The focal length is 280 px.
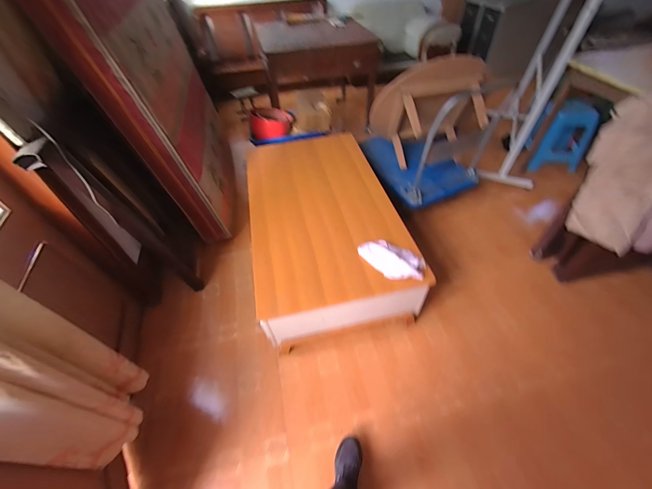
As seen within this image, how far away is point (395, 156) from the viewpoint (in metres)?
2.011

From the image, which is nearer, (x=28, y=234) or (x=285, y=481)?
(x=28, y=234)

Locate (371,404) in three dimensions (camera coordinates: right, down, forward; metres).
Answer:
(0.206, 0.721, 1.275)

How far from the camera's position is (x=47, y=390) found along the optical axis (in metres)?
0.762

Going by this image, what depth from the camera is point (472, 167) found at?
1.813 metres

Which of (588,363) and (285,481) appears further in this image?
(588,363)

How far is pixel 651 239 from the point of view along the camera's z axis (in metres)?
1.190

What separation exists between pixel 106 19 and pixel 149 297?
134.4 centimetres

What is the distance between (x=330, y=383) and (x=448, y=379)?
21.65 inches

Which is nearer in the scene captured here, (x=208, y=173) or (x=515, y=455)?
(x=515, y=455)

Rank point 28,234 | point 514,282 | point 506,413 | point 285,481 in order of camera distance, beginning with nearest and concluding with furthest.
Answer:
point 28,234 → point 285,481 → point 506,413 → point 514,282

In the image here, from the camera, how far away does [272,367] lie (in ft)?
4.520

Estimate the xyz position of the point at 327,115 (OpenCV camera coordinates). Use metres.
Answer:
(0.011, -0.995, 2.182)

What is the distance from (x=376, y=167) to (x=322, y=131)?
501mm

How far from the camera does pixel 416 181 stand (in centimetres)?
169.5

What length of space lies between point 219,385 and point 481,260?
1.701 metres

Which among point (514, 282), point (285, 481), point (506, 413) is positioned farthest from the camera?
point (514, 282)

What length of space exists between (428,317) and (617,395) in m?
0.835

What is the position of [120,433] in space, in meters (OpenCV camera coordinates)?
(-0.726, 0.669, 1.002)

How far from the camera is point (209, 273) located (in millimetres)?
1838

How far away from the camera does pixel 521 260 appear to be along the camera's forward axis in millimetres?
1810

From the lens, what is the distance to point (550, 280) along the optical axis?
1.659m

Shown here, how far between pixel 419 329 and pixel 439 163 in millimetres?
1119
